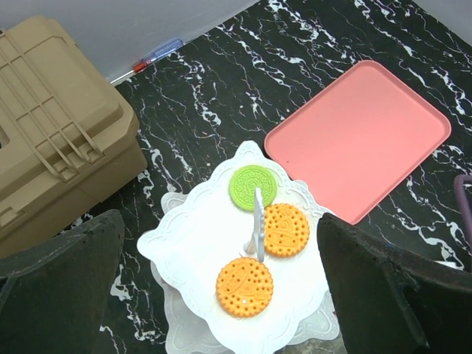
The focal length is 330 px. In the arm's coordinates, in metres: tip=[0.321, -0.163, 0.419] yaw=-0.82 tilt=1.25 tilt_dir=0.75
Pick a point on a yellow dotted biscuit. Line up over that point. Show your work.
Yellow dotted biscuit: pixel (244, 279)
Where the gripper would land: (221, 256)
Error right in the image ≈ 0.020 m
Error up in the image ≈ -0.020 m
Image right, in the arm's axes = (cos(yaw), sin(yaw)) = (cos(-0.82), sin(-0.82)) = (0.682, -0.731)
Image up, in the arm's axes = (-sin(yaw), cos(yaw)) = (0.731, 0.682)
Move = error right × image right + error up × image up = 0.020 × (0.682, -0.731) + (-0.020) × (0.731, 0.682) = (-0.001, -0.028) m
Goal = tip + move = (0.321, -0.163) + (-0.001, -0.028) = (0.320, -0.191) m
Distance to move = √((-0.001)² + (-0.028)²) = 0.028 m
Lined up already (within 0.02 m)? 0.028 ≥ 0.02, so no
